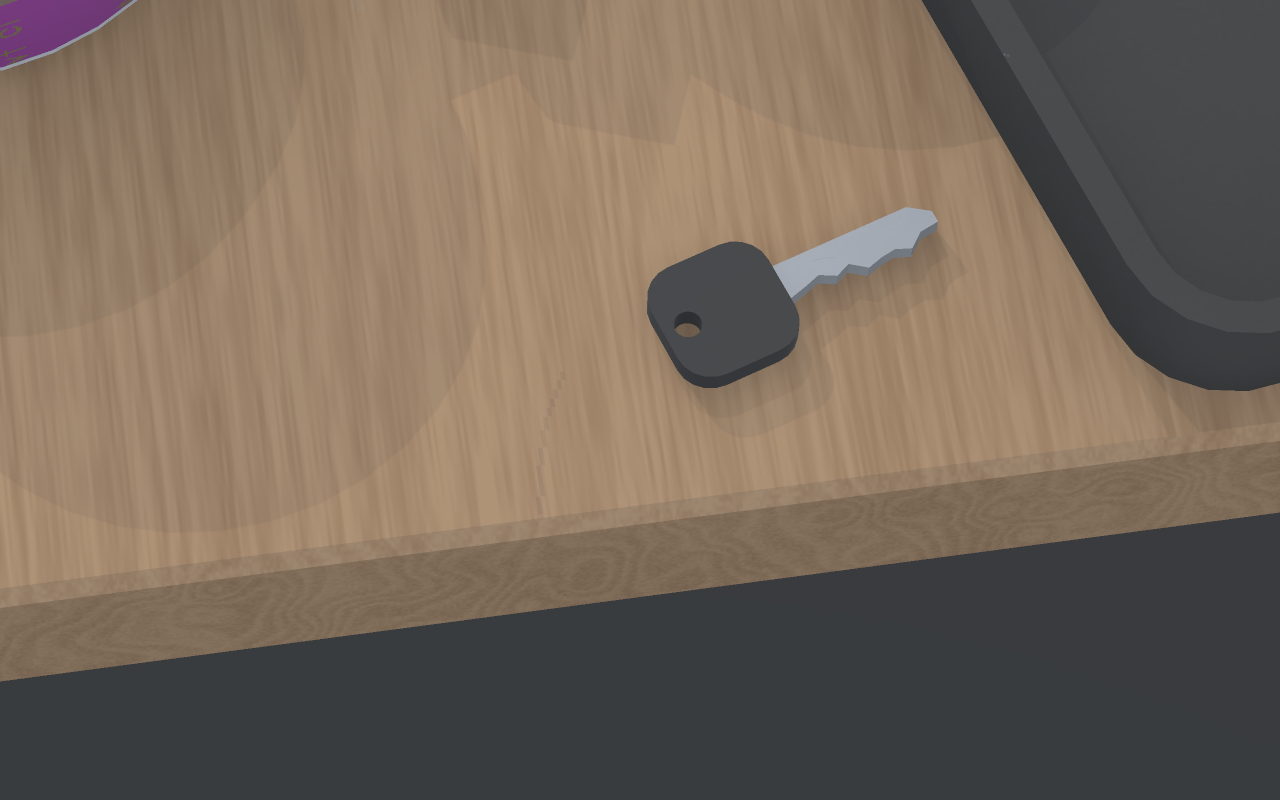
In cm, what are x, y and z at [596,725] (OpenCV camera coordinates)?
(-1.5, 11.3, 137.2)

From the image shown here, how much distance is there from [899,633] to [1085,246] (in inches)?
33.05

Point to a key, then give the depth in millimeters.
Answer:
[762, 296], 556 millimeters

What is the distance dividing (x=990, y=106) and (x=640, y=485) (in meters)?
0.08

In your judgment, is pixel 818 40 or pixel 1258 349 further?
pixel 818 40

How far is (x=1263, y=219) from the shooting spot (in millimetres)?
564

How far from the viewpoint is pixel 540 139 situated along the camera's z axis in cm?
57.1

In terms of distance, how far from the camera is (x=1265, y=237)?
22.14 inches

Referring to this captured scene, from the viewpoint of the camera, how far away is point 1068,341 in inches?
21.97

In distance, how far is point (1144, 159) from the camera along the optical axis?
567mm

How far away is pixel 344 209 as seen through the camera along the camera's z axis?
1.854ft

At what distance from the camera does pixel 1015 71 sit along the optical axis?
0.56 metres

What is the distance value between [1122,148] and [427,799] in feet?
2.70

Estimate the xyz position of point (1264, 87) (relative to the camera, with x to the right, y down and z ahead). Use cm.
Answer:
(9.0, -4.5, 57.3)

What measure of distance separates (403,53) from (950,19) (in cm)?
7.9

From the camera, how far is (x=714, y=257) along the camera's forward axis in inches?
21.99
